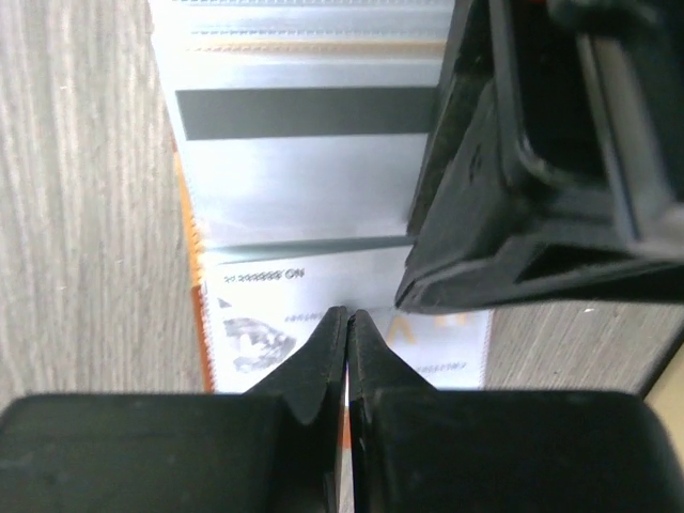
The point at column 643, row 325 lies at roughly 18.2 centimetres from the camera.
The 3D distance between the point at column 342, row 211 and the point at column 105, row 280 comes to 8.2 centimetres.
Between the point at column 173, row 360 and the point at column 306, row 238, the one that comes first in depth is the point at column 306, row 238.
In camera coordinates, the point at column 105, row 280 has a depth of 15.3 centimetres.
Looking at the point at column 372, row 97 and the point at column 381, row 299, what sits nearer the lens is the point at column 372, row 97.
